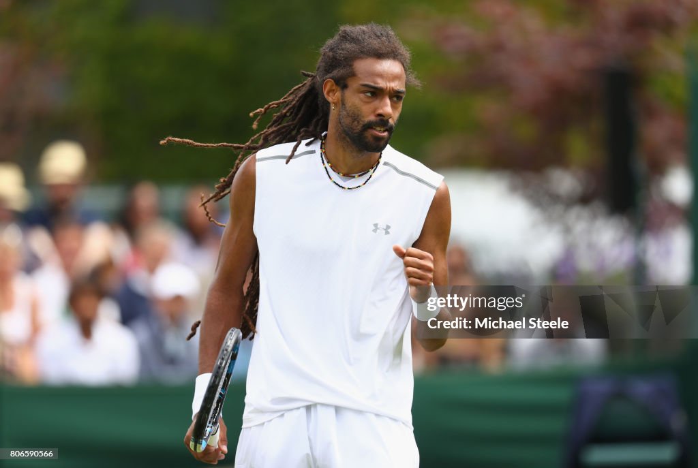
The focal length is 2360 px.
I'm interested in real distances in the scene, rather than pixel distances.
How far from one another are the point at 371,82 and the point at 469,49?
57.8 ft

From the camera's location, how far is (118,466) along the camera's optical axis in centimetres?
1530

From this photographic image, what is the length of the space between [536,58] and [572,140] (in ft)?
15.8

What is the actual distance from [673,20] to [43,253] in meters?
7.78

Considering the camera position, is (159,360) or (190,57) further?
(190,57)

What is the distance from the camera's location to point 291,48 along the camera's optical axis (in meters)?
42.0

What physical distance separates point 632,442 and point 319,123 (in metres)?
8.12

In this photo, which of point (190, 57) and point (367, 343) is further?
point (190, 57)

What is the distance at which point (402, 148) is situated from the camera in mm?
40219

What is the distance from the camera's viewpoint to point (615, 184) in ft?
70.2

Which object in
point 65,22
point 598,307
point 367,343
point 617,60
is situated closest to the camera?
point 367,343

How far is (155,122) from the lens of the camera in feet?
138

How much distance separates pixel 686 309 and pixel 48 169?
7.75m

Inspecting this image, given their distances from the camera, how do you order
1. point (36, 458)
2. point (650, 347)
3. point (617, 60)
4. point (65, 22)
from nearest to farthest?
1. point (36, 458)
2. point (650, 347)
3. point (617, 60)
4. point (65, 22)

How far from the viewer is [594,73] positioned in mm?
24047

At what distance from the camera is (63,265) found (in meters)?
18.0

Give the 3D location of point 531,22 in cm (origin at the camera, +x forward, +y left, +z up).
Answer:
(2512, -194, 225)

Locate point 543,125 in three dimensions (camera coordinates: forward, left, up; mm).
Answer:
(25969, -2139, 1199)

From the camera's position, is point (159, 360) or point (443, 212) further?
point (159, 360)

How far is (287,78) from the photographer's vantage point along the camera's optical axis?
41656 millimetres

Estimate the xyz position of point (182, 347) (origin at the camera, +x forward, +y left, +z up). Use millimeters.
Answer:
(16359, 1154, -788)

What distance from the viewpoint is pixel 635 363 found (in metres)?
16.9

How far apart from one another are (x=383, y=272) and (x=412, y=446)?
1.99ft
